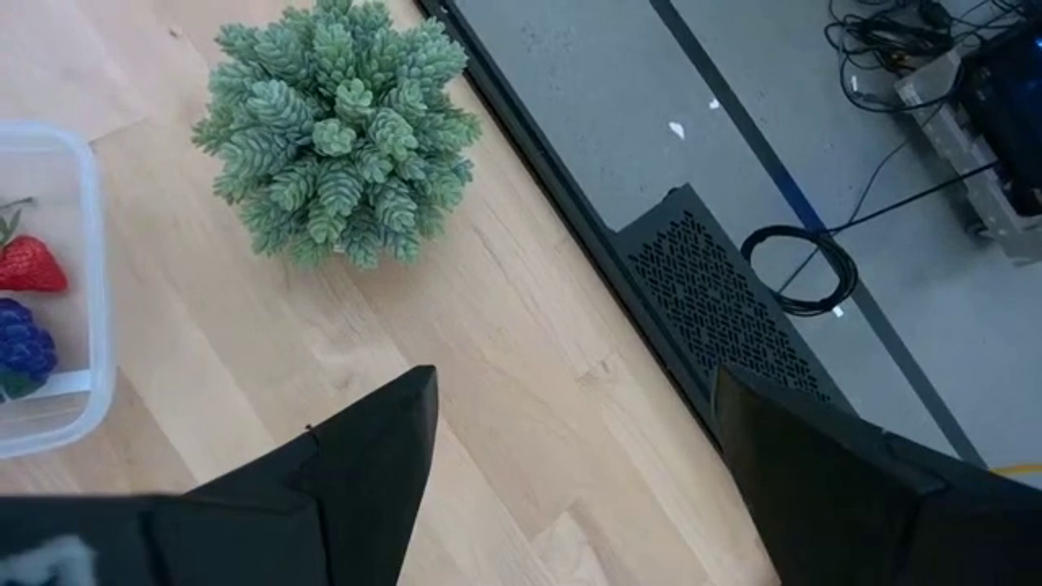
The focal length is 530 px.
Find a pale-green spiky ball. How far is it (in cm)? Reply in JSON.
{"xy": [334, 131], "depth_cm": 24.1}
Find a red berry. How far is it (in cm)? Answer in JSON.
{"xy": [30, 264], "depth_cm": 29.0}
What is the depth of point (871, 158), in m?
1.74
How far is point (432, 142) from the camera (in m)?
0.28
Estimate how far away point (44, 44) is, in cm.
33.6
